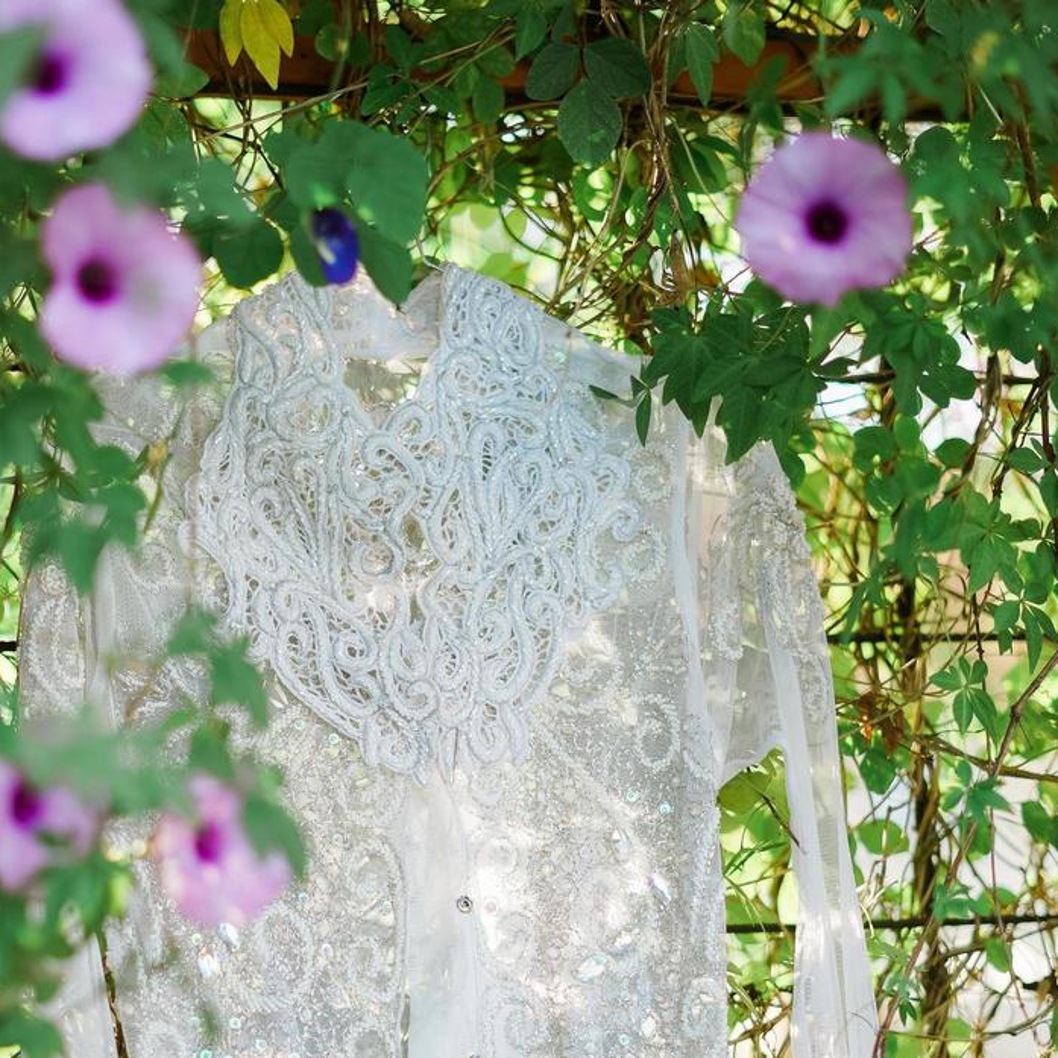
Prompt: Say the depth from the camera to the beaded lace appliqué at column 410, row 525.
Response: 1.368 meters

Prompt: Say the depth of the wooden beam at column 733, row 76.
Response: 1.507 meters

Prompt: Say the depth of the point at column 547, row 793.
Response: 1.368 meters

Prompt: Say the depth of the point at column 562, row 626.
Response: 1.363 meters

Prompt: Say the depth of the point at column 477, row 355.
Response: 1.368 meters

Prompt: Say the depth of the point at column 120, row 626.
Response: 1.343 meters

